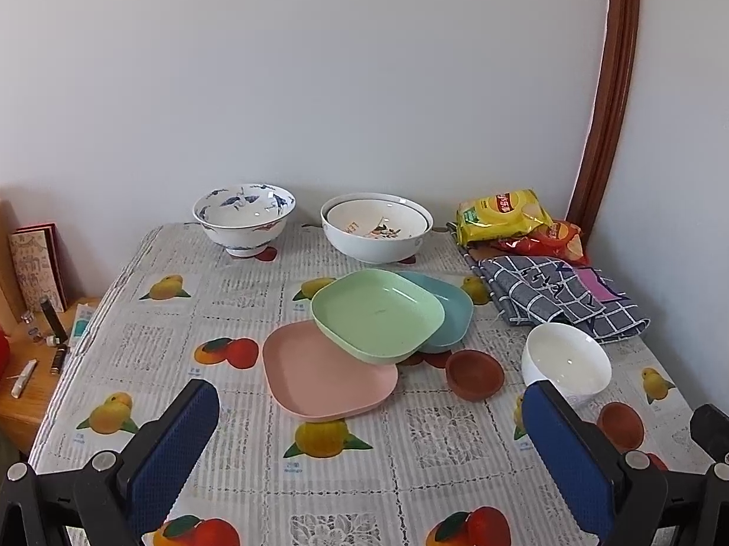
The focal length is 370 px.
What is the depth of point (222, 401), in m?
0.362
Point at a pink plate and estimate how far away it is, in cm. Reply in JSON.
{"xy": [316, 381], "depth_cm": 39.6}
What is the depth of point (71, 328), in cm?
60.5
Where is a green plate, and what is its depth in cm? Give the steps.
Pixel: (372, 312)
Edge pixels: (333, 282), (420, 345)
Size in pixels = √((420 - 333)² + (345 - 282)²) = 107 px
True size ≈ 13.6 cm
Depth = focal length · true size / size in pixels = 370 · 13.6 / 107 = 47.0 cm
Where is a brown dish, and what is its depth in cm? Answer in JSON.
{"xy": [474, 376], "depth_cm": 41.4}
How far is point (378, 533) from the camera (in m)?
0.263
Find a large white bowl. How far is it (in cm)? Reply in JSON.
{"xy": [562, 355], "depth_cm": 42.5}
